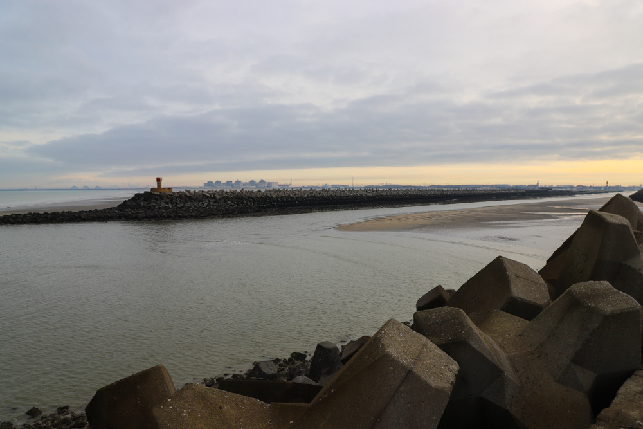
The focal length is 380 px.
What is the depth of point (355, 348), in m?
3.666
